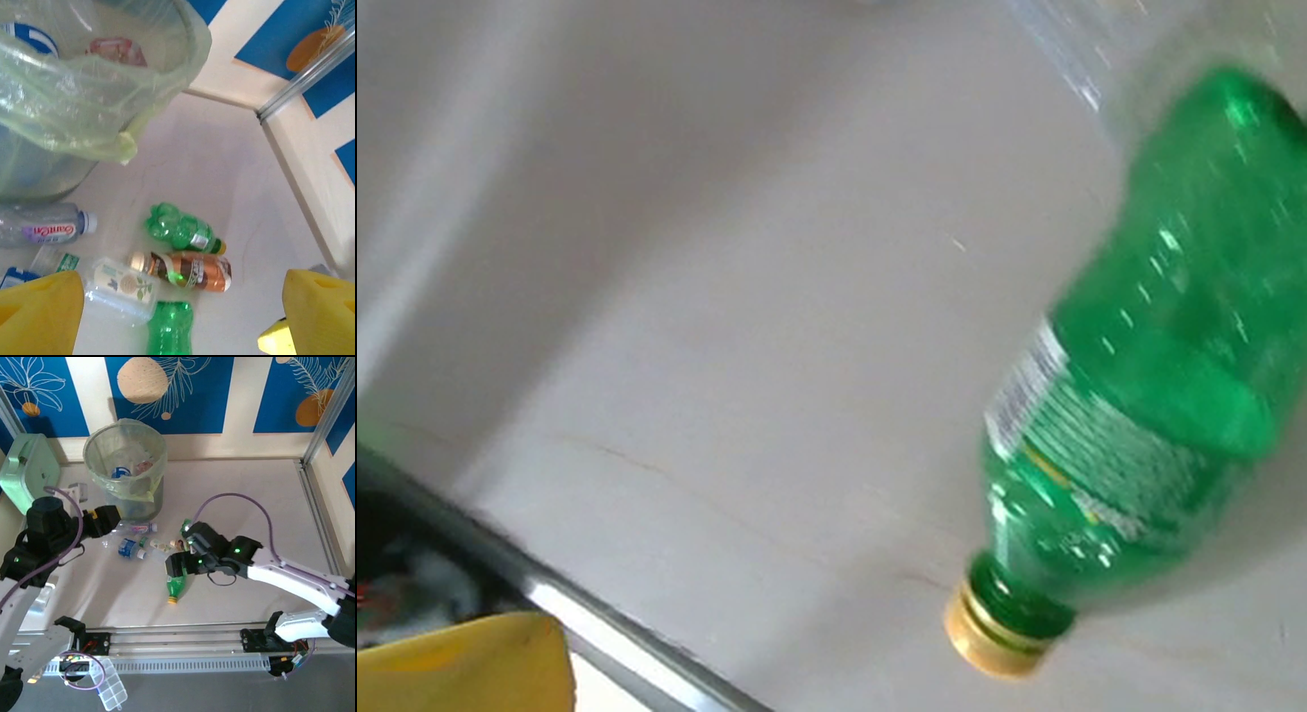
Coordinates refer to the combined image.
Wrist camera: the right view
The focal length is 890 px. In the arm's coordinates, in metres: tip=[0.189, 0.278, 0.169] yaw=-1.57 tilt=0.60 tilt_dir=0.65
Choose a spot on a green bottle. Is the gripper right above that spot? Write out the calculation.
Green bottle: at (1189, 368)
Spot straight below the gripper: (1155, 504)
Gap right in the image: about 0.007 m
Gap up in the image: about 0.029 m
Image right, in the arm's axes = (cos(yaw), sin(yaw)) = (cos(-1.57), sin(-1.57)) = (0.001, -1.000)
Image up, in the arm's axes = (-sin(yaw), cos(yaw)) = (1.000, 0.001)
Move = gap right * image right + gap up * image up = 0.007 * (0.001, -1.000) + 0.029 * (1.000, 0.001) = (0.029, -0.007) m
New position = tip + move = (0.189, 0.278) + (0.029, -0.007) = (0.218, 0.271) m
Distance to move = sqrt(0.029^2 + (-0.007)^2) = 0.030 m
Lined up (within 0.02 m)? 0.030 >= 0.02, so no
